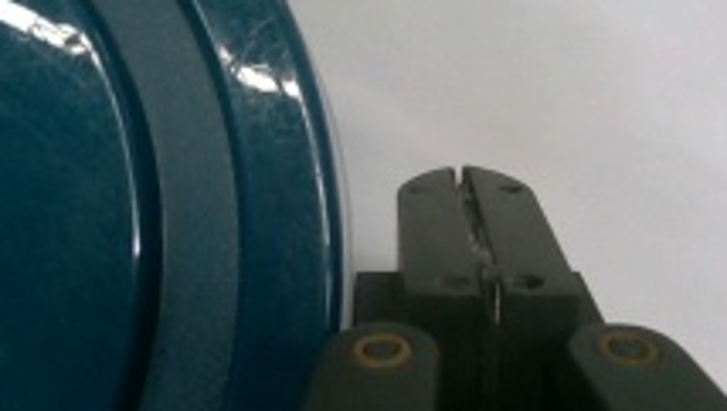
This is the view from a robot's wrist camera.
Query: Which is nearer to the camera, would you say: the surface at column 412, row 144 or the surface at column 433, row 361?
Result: surface at column 433, row 361
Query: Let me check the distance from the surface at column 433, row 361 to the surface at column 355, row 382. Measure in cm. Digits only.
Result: 0.8
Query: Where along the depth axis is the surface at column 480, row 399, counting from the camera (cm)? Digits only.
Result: 8.1
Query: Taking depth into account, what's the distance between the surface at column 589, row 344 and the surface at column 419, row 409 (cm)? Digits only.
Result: 2.0
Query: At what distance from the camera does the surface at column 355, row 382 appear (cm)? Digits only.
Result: 6.9
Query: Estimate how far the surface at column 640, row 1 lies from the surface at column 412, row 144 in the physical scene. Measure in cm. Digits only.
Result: 5.9
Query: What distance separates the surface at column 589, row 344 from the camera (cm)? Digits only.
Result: 7.2
